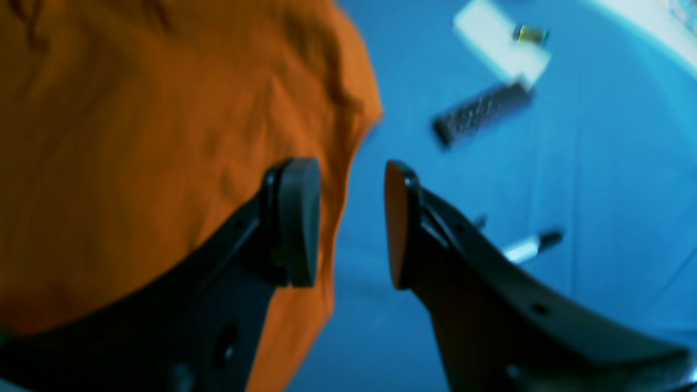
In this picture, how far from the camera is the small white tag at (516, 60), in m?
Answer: ~0.421 m
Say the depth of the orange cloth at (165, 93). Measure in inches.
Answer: ~11.3 in
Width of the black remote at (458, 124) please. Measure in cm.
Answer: ~3.5 cm
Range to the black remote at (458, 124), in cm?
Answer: ~35.6 cm
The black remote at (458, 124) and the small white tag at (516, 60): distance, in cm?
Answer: ~16.4 cm
